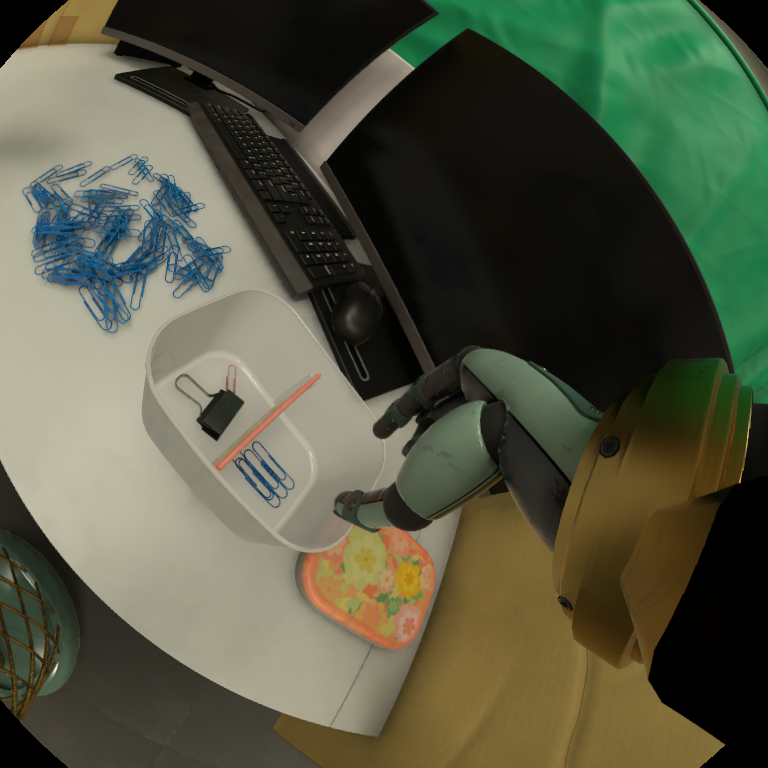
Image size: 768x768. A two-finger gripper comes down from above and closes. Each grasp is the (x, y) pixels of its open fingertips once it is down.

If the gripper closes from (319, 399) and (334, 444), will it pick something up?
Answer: No

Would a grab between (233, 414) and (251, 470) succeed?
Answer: Yes

